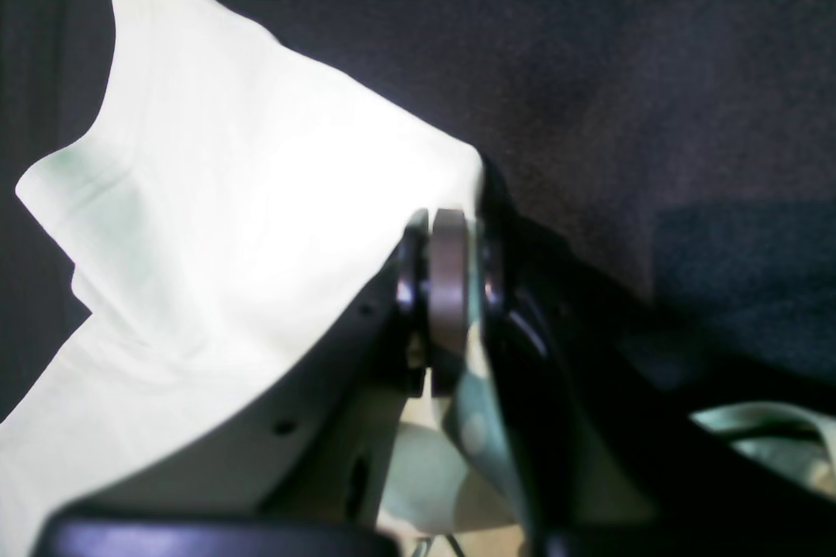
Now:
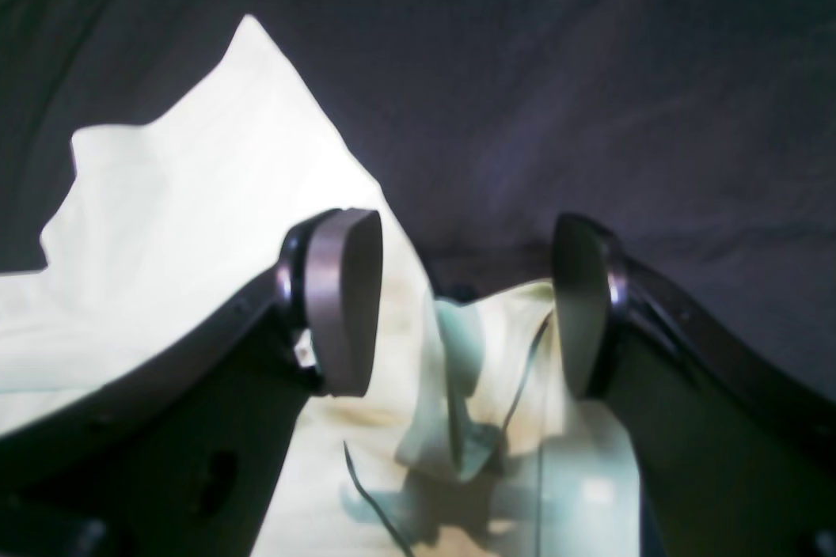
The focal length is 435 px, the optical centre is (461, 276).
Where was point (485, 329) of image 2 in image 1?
hidden
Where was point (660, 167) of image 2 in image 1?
out of view
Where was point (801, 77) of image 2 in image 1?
out of view
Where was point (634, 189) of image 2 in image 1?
out of view
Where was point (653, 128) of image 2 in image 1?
out of view
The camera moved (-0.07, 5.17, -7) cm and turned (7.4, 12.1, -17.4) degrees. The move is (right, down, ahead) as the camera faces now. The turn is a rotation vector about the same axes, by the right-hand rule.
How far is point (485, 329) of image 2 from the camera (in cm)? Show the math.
In image 1: hidden, so can't triangulate
Depth by eye: about 17.6 cm
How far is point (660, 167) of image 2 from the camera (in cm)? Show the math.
In image 1: out of view, so can't triangulate
Depth by eye: about 17.2 cm
